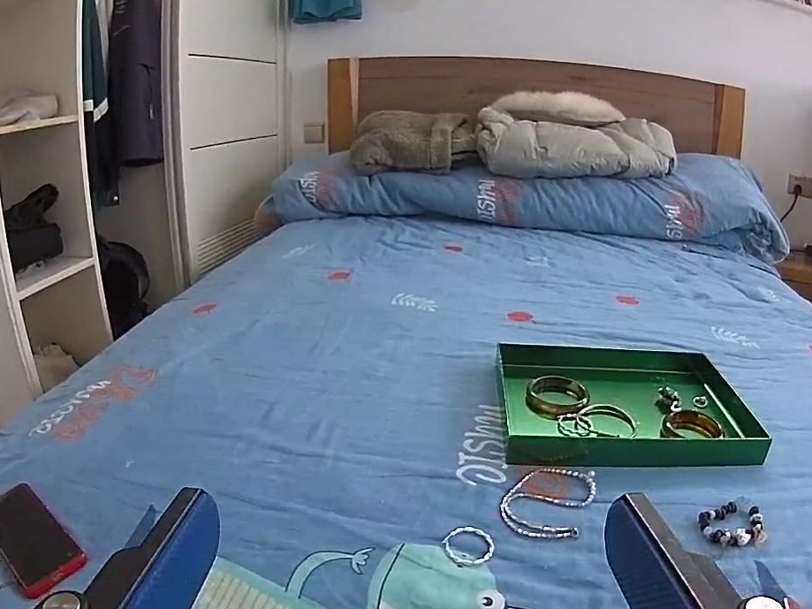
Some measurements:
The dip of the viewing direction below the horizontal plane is 22°.
